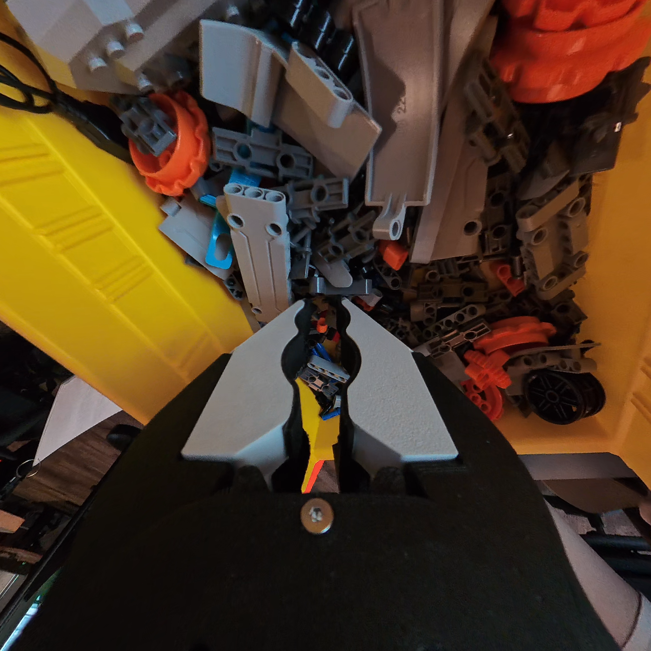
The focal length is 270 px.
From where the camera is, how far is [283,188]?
0.366ft

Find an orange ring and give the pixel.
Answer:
(169,144)

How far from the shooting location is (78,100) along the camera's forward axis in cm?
10.4

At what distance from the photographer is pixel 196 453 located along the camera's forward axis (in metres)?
0.065

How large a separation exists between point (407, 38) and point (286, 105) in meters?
0.042

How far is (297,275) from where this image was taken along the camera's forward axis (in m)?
0.134

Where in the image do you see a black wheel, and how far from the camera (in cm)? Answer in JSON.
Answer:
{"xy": [560, 398], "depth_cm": 15.4}

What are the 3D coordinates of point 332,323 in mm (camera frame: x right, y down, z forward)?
(5, -1, 178)

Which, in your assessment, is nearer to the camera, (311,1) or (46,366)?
(311,1)

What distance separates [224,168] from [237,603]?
143 mm

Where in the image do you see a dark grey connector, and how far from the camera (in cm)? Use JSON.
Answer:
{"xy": [340, 286], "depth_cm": 14.2}

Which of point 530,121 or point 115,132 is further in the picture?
point 115,132

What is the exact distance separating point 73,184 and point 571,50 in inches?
6.59

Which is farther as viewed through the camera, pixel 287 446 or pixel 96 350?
pixel 96 350

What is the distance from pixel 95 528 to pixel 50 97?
0.457 feet

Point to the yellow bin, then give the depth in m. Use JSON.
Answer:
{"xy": [91, 268], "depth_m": 0.108}

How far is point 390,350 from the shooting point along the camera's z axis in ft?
0.316

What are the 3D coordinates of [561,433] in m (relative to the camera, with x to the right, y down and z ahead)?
(0.142, 0.065, 0.165)

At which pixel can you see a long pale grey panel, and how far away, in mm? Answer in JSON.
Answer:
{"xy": [259, 246], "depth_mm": 118}

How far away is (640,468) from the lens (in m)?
0.141

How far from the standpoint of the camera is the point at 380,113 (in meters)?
0.089

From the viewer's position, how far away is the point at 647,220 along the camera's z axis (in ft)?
0.314
